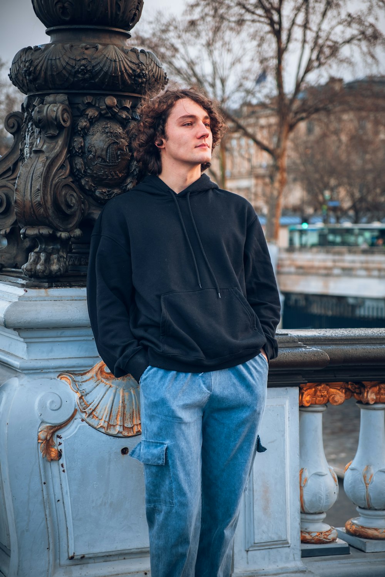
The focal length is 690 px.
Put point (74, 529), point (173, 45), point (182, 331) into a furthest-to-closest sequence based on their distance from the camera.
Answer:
point (173, 45) > point (74, 529) > point (182, 331)

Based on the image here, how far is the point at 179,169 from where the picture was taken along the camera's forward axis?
2.52m

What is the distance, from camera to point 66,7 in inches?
106

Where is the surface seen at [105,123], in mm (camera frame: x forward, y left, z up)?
(2719, 341, 648)

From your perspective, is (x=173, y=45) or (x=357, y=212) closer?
(x=173, y=45)

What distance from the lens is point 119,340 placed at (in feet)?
7.54

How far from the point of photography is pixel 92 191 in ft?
9.04

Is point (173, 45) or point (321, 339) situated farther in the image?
point (173, 45)

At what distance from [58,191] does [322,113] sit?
26.2 m

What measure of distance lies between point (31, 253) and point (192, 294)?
2.53 feet

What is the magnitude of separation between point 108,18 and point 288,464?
197 centimetres

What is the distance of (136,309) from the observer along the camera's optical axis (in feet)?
7.95

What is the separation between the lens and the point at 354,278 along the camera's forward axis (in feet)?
92.5

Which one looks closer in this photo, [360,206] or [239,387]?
[239,387]

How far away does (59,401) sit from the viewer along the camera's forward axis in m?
2.65

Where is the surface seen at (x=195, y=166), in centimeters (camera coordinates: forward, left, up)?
(252, -1, 44)

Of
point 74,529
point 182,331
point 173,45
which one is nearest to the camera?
point 182,331

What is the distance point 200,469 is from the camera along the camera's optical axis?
2.38 metres

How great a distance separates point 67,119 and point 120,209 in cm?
50

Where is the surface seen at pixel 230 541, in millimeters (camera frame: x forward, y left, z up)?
(2527, -137, -924)

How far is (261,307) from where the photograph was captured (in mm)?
2539

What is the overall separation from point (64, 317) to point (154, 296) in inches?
20.0

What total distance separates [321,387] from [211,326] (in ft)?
3.41
